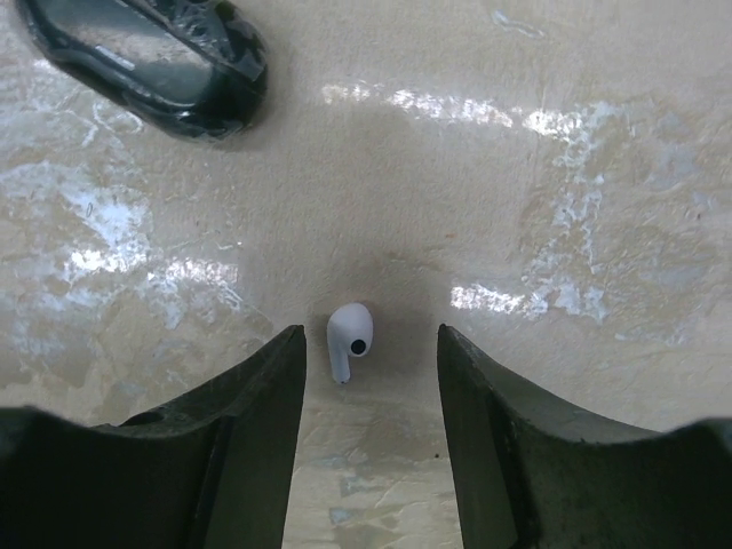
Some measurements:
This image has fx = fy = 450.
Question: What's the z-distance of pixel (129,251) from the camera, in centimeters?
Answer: 15

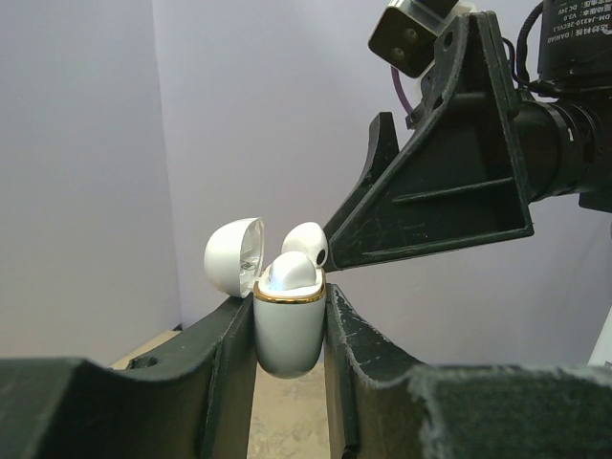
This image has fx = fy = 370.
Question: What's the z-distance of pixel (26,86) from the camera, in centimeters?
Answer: 56

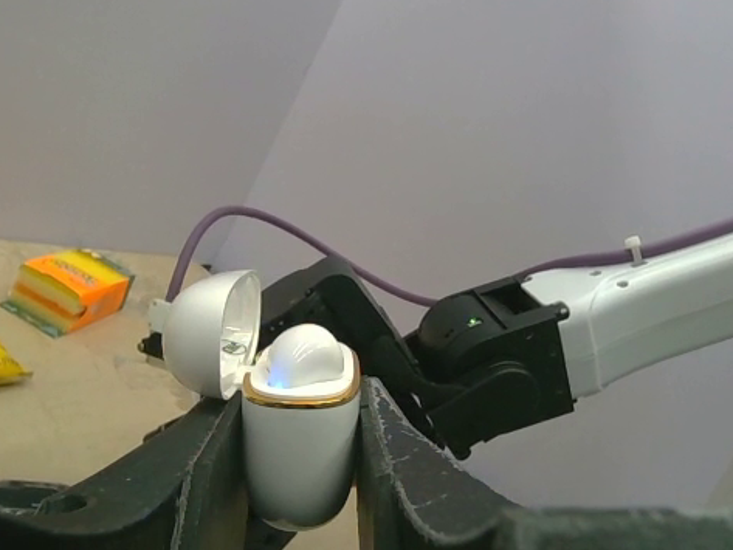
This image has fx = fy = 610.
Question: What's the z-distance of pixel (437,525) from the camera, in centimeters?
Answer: 6

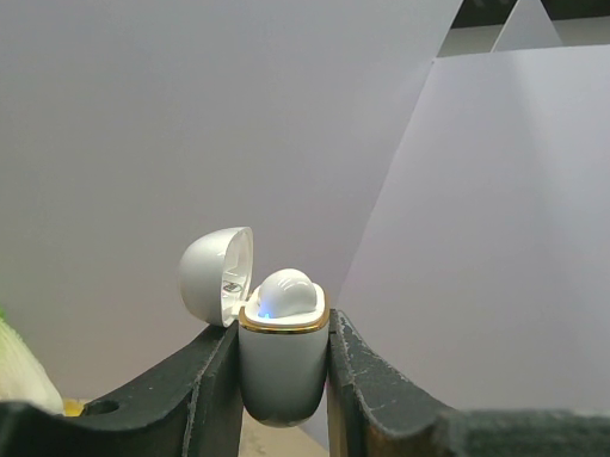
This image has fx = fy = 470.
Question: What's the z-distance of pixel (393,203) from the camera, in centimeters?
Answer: 106

